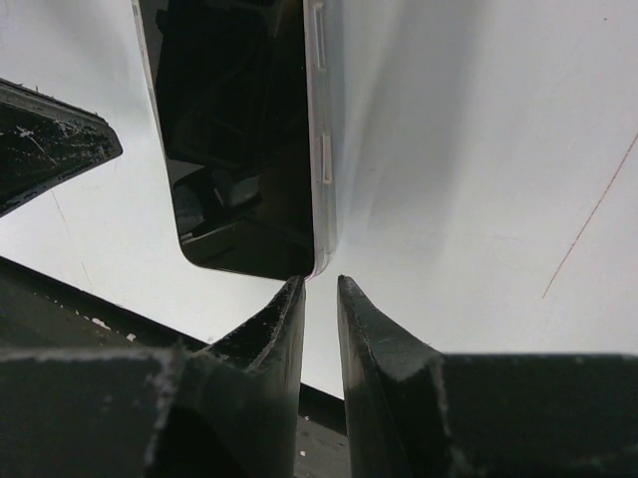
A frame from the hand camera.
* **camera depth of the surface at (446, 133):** 145 millimetres.
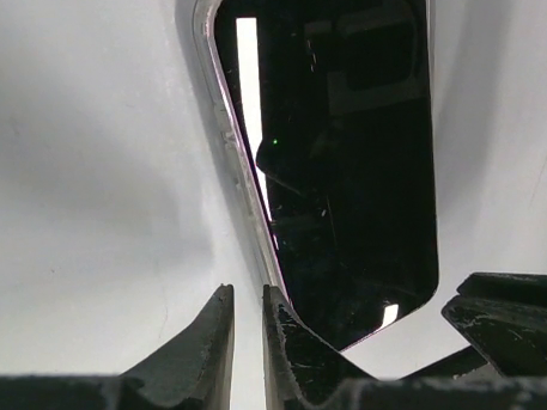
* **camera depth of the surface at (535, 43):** 200 millimetres.
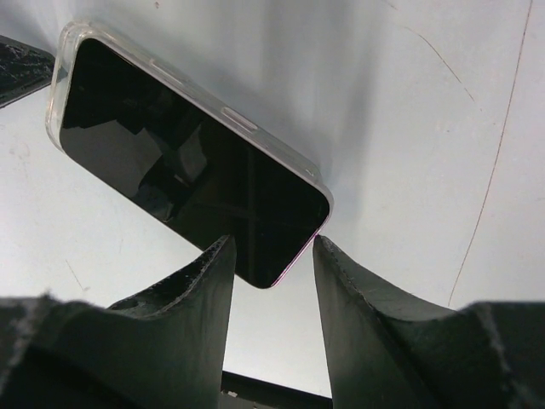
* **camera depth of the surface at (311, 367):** 227 millimetres.
